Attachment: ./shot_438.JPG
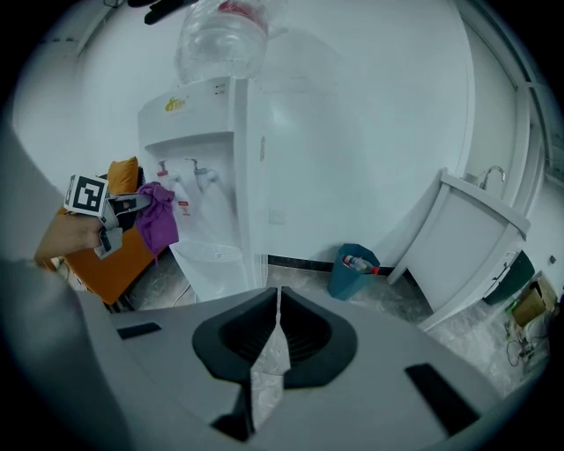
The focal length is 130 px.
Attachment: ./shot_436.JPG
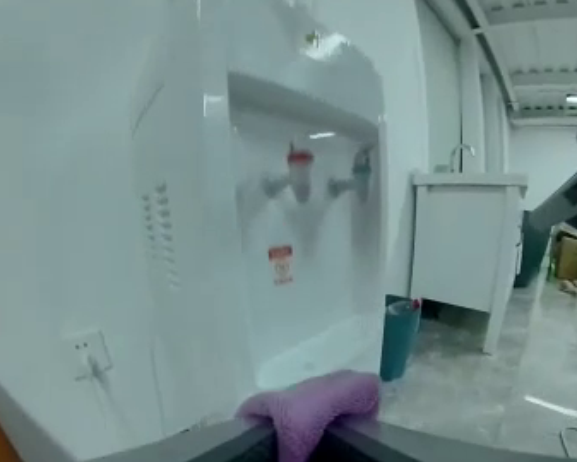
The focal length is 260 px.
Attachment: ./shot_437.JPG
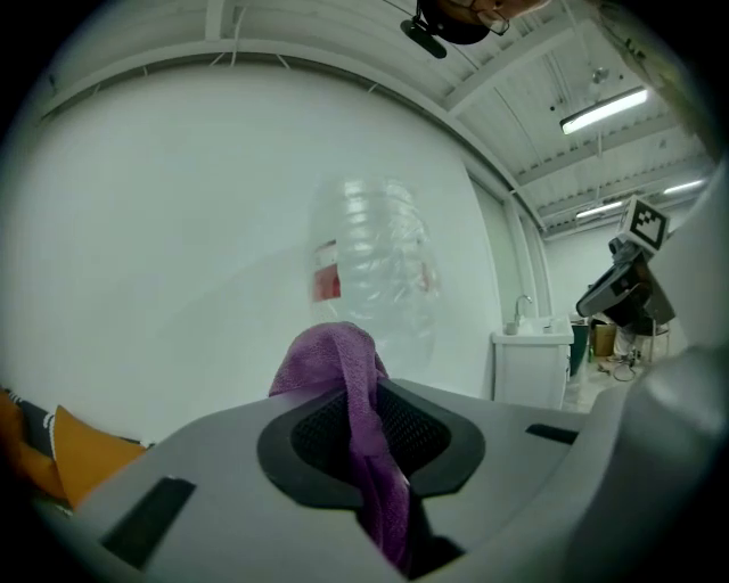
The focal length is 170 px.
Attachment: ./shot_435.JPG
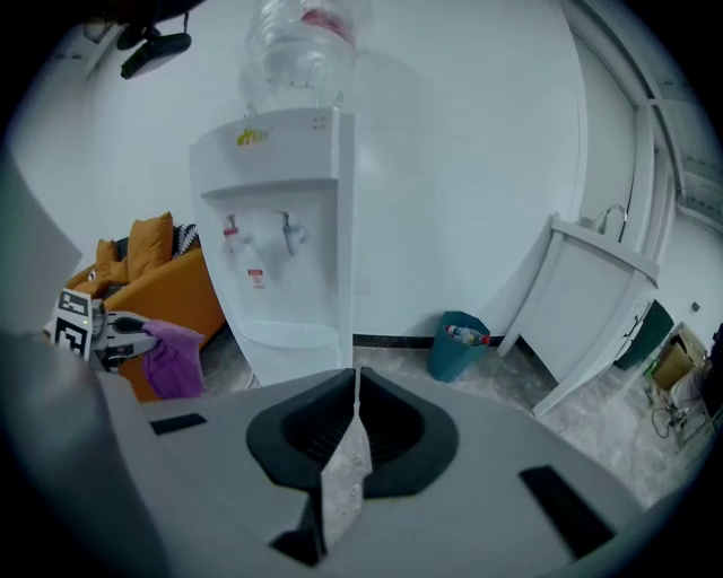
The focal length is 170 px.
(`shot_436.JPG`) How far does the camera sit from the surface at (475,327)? ~1.237 metres.
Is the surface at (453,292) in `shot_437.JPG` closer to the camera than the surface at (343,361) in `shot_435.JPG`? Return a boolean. False
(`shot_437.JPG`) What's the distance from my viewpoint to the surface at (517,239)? ~2.279 metres.
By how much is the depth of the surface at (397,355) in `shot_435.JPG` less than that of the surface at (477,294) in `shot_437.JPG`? 0.167 metres.
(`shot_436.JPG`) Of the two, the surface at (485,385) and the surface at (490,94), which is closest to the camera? The surface at (485,385).
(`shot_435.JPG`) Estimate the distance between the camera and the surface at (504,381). ~0.699 metres.
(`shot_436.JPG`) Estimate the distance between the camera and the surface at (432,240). ~1.207 metres.
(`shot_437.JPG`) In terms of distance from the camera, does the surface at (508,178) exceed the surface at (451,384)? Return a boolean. True
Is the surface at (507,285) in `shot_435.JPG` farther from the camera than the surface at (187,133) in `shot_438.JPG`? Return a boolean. True
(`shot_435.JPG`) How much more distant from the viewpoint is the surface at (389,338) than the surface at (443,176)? ~0.364 metres.
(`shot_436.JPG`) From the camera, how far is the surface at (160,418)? ~0.512 metres.
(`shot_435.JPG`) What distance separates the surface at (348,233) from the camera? ~0.258 metres.
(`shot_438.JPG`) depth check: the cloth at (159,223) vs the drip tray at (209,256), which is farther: The drip tray.
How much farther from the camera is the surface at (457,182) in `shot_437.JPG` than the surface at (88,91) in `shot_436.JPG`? 0.785 metres.
